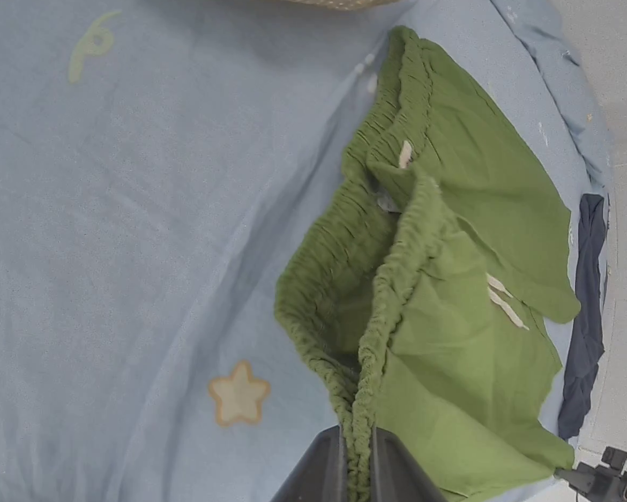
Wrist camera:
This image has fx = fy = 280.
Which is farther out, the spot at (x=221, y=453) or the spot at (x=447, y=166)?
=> the spot at (x=447, y=166)
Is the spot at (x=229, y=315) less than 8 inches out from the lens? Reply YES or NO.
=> YES
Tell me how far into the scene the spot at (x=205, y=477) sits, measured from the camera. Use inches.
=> About 4.9 inches from the camera.
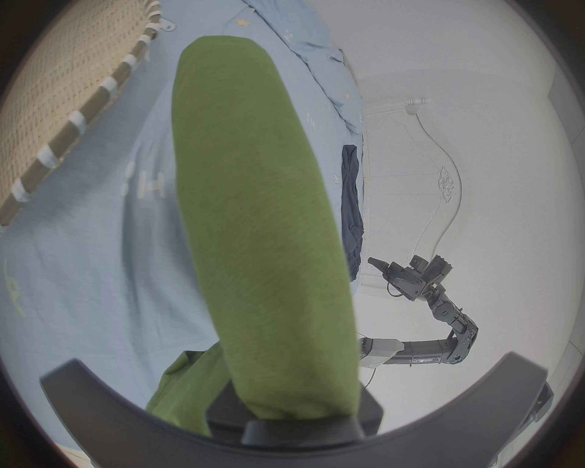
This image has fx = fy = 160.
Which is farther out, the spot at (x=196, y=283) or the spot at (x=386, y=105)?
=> the spot at (x=386, y=105)
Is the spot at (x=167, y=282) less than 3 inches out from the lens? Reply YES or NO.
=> NO
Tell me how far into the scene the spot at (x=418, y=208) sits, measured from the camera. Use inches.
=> About 31.7 inches from the camera.
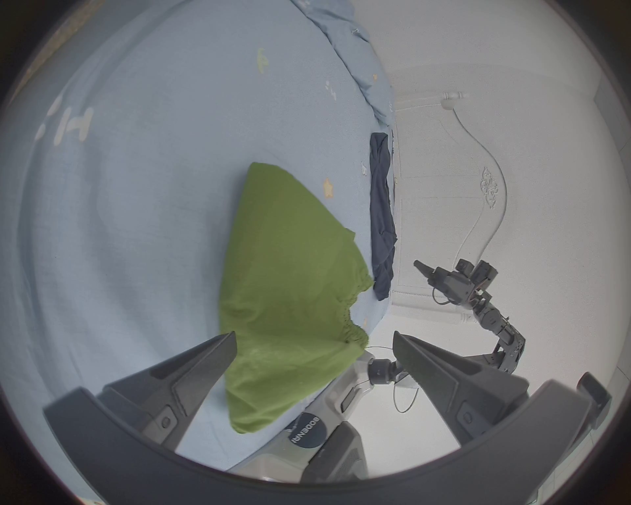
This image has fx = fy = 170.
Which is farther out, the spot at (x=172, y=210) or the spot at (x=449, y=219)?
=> the spot at (x=449, y=219)
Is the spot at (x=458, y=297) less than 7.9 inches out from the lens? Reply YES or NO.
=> NO
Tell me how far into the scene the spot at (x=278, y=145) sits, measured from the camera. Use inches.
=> About 7.4 inches from the camera.
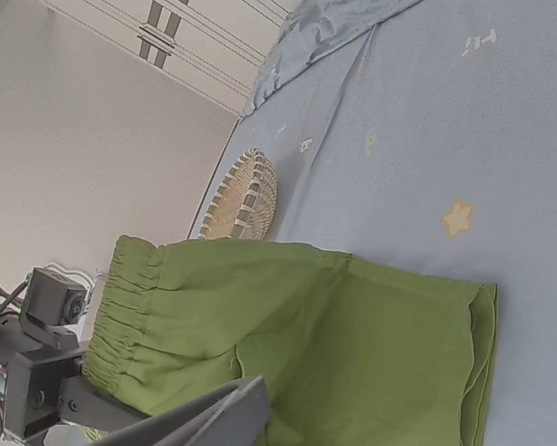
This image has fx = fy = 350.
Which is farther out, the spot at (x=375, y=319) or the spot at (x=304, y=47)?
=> the spot at (x=304, y=47)
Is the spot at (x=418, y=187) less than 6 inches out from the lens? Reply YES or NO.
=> NO
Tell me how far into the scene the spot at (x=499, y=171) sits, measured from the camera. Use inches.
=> About 10.1 inches from the camera.
